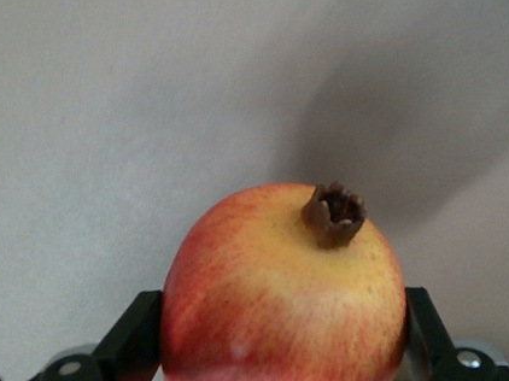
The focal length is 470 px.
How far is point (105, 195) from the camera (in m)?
0.222
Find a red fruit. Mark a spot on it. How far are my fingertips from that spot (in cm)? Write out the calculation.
Where the fingertips would meet: at (283, 302), depth ~ 16.4 cm
Red fruit: at (282, 316), depth ~ 12.3 cm
Ahead = object depth - fingertip depth = 12.3 - 16.4 = -4.1 cm
Right of the fingertips ~ 0.3 cm
Down from the fingertips ~ -1.1 cm
Total distance = sqrt(ahead**2 + right**2 + down**2) = sqrt((-4.1)**2 + 0.3**2 + (-1.1)**2) = 4.3 cm
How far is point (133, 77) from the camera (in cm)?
20.4
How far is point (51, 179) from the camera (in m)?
0.221
